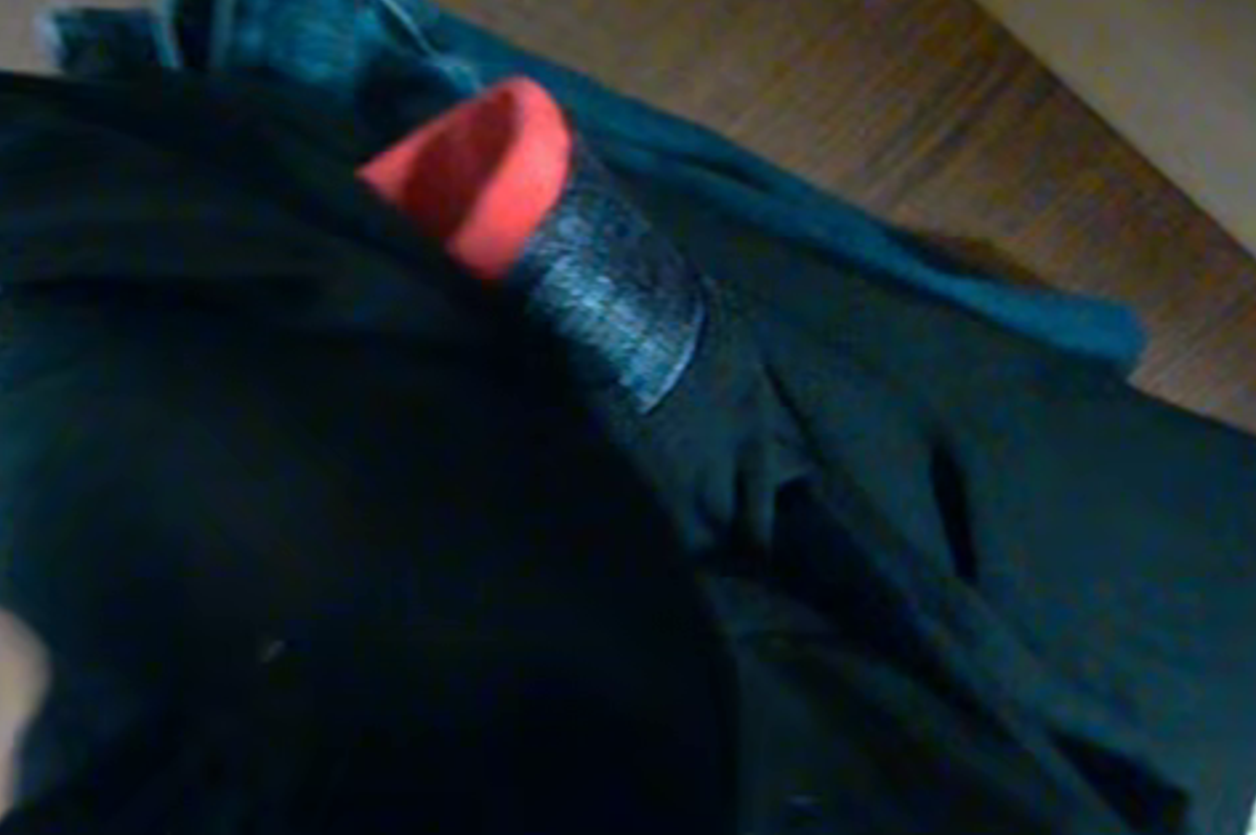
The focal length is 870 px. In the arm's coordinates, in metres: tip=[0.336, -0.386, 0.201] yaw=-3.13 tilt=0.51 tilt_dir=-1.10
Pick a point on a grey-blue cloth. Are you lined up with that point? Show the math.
Grey-blue cloth: at (291, 3)
Going straight down, the gripper lands at: (668, 491)
Error right in the picture ≈ -0.102 m
Error up in the picture ≈ 0.147 m
Picture right, in the arm's axes = (cos(yaw), sin(yaw)) = (cos(-3.13), sin(-3.13)) = (-1.000, -0.012)
Picture up, in the arm's axes = (-sin(yaw), cos(yaw)) = (0.012, -1.000)
Move = error right × picture right + error up × picture up = -0.102 × (-1.000, -0.012) + 0.147 × (0.012, -1.000) = (0.104, -0.146) m
Target = tip + move = (0.336, -0.386) + (0.104, -0.146) = (0.440, -0.532) m
Distance to move = √(0.104² + (-0.146)²) = 0.179 m
Lined up (within 0.02 m)? 0.179 ≥ 0.02, so no
